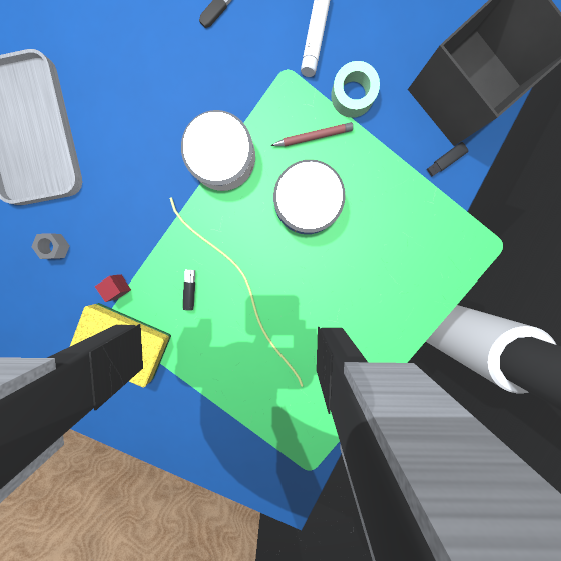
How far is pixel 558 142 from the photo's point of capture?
2.026 feet

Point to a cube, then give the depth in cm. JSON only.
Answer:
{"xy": [112, 288], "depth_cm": 33.2}

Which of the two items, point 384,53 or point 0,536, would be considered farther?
point 0,536

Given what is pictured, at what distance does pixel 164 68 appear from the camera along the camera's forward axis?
33.1cm

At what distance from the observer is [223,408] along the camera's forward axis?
0.37 m

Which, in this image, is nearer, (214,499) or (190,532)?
(190,532)

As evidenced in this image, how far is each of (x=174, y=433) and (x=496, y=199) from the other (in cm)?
95.5

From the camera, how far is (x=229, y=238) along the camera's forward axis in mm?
347

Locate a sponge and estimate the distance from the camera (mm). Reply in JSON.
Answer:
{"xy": [150, 337], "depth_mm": 336}

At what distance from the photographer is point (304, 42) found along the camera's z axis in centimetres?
32.5

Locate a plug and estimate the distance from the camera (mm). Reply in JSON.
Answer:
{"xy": [189, 290], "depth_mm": 342}

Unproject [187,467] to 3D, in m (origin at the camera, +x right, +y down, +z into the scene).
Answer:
(-0.135, 0.273, 0.381)

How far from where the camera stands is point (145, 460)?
38.2 centimetres

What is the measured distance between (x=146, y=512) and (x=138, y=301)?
18.75 inches

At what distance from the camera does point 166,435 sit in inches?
14.86

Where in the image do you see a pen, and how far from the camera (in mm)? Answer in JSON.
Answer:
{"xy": [315, 135], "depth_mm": 324}

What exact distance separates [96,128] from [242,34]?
8.72 inches

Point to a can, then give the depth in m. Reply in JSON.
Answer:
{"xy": [309, 196], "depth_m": 0.306}

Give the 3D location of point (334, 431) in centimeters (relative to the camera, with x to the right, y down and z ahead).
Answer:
(7.6, 21.3, 36.9)

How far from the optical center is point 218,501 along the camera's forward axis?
61.0 cm

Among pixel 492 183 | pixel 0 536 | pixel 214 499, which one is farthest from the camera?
pixel 492 183

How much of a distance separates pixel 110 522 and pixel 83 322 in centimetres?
42.8
